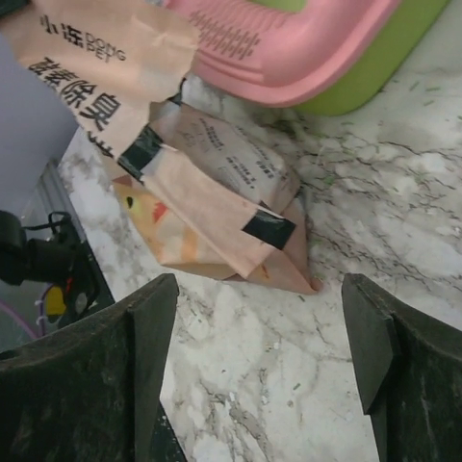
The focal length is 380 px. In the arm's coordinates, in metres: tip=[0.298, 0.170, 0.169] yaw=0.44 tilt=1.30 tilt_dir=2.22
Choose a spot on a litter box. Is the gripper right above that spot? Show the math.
Litter box: pixel (295, 48)
Spot straight below the gripper: (399, 317)
Offset right in the image: about -0.011 m
Offset up in the image: about 0.165 m
Image right, in the arm's axes = (cos(yaw), sin(yaw)) = (cos(0.44), sin(0.44)) = (0.905, 0.426)
Image up, in the arm's axes = (-sin(yaw), cos(yaw)) = (-0.426, 0.905)
Move = offset right * image right + offset up * image up = -0.011 * (0.905, 0.426) + 0.165 * (-0.426, 0.905) = (-0.080, 0.145) m
New position = tip + move = (0.298, 0.170) + (-0.080, 0.145) = (0.218, 0.315) m
Distance to move = sqrt((-0.080)^2 + 0.145^2) = 0.166 m
Lined up (within 0.02 m)? 0.166 >= 0.02, so no
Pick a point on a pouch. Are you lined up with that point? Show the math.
Pouch: pixel (208, 188)
Spot straight below the gripper: (399, 317)
Offset right in the image: about -0.056 m
Offset up in the image: about 0.066 m
Image right, in the arm's axes = (cos(yaw), sin(yaw)) = (cos(0.44), sin(0.44)) = (0.905, 0.426)
Image up, in the arm's axes = (-sin(yaw), cos(yaw)) = (-0.426, 0.905)
Move = offset right * image right + offset up * image up = -0.056 * (0.905, 0.426) + 0.066 * (-0.426, 0.905) = (-0.079, 0.036) m
New position = tip + move = (0.298, 0.170) + (-0.079, 0.036) = (0.219, 0.206) m
Distance to move = sqrt((-0.079)^2 + 0.036^2) = 0.087 m
Lined up (within 0.02 m)? 0.087 >= 0.02, so no
